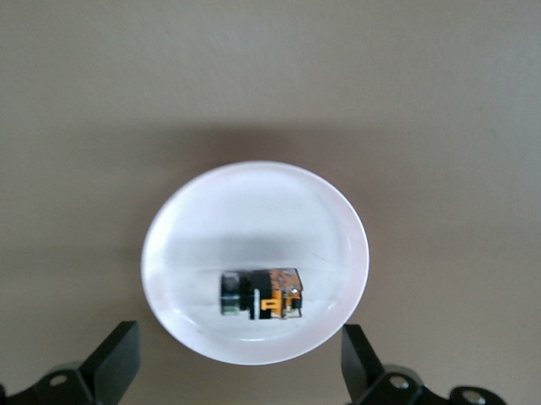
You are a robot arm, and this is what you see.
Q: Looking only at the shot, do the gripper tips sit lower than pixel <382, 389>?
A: no
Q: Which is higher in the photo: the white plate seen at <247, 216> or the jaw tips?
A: the white plate seen at <247, 216>
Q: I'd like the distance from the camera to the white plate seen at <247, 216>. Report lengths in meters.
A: 0.281 metres
